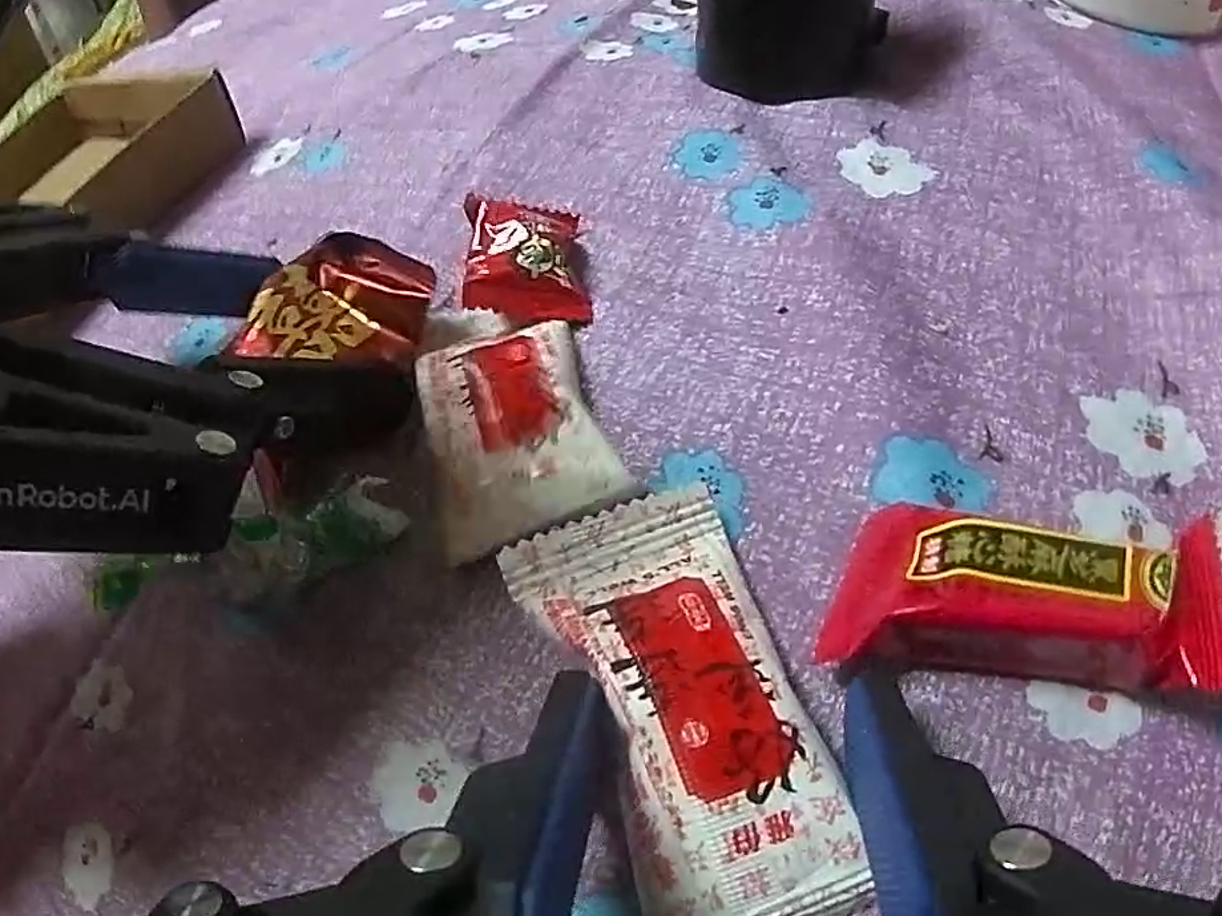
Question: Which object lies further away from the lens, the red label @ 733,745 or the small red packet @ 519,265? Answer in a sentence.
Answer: Between the red label @ 733,745 and the small red packet @ 519,265, the more distant from the lens is the small red packet.

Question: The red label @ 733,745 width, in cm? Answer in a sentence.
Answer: Width-wise, the red label @ 733,745 comes in at 1.7 cm.

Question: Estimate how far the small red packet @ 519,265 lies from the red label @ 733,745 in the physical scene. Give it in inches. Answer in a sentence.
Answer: The segment joining the red label @ 733,745 and the small red packet @ 519,265 has a length of 4.8 in.

